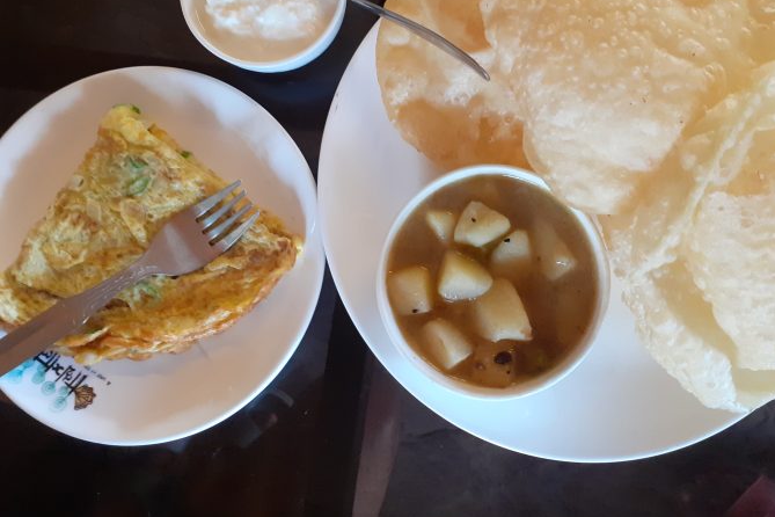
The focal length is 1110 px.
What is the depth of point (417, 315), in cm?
55.1
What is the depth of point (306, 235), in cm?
60.1
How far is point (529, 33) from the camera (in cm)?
47.9
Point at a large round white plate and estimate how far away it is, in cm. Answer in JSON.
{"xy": [527, 424], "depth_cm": 56.2}
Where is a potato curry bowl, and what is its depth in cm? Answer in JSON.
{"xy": [492, 282], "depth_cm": 55.5}
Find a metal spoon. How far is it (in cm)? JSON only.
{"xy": [379, 8], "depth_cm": 54.3}
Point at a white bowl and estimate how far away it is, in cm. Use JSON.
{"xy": [465, 385], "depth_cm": 53.4}
